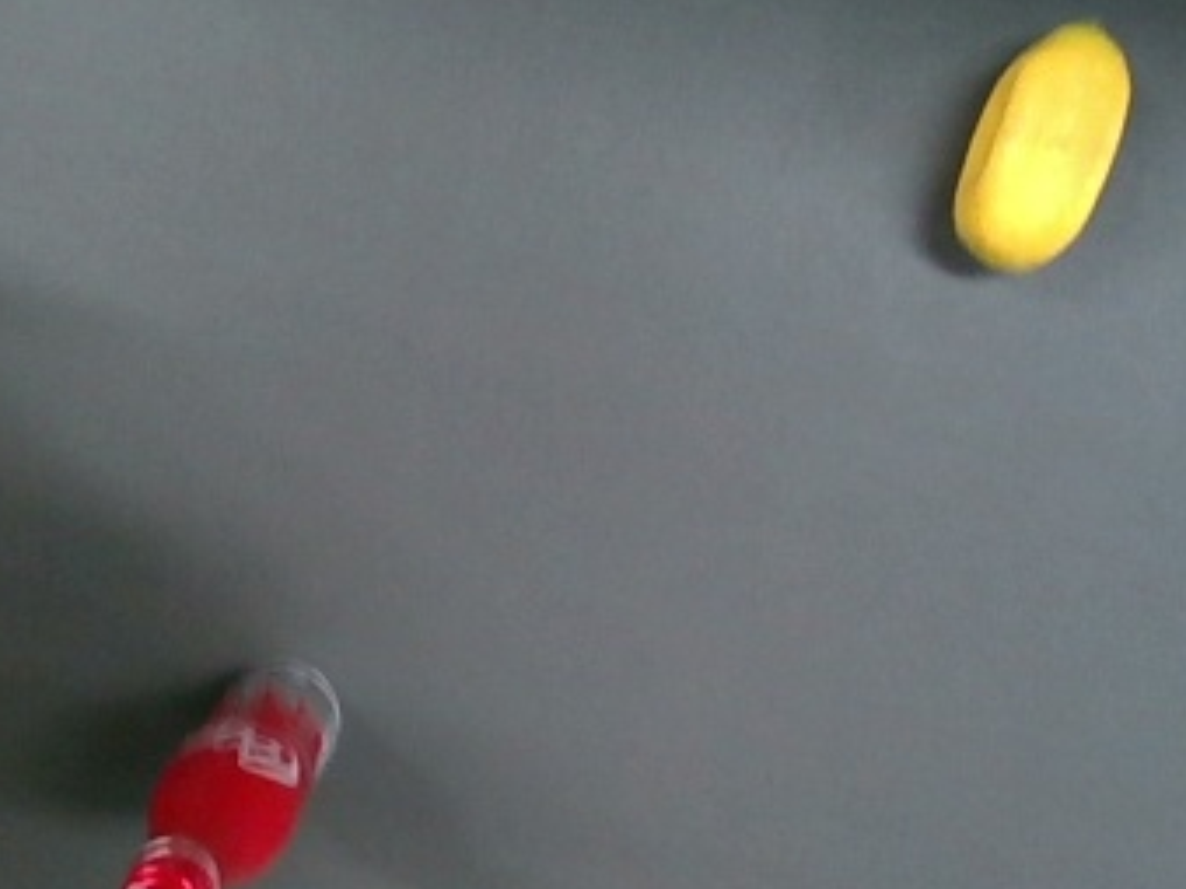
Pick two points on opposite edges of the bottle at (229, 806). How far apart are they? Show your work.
True size ≈ 5.1 cm
Edges: (170, 766), (286, 844)
Size in pixels = √((286 - 170)² + (844 - 766)²) = 140 px
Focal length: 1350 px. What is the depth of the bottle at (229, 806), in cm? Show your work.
Distance = focal length × true size / size in pixels = 1350 × 5.1 / 140 = 49.2 cm
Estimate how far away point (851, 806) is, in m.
0.607
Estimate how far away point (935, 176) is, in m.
0.535
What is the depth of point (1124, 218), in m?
0.536
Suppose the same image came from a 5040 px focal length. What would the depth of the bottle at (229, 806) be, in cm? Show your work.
Distance = focal length × true size / size in pixels = 5040 × 5.1 / 140 = 183.6 cm
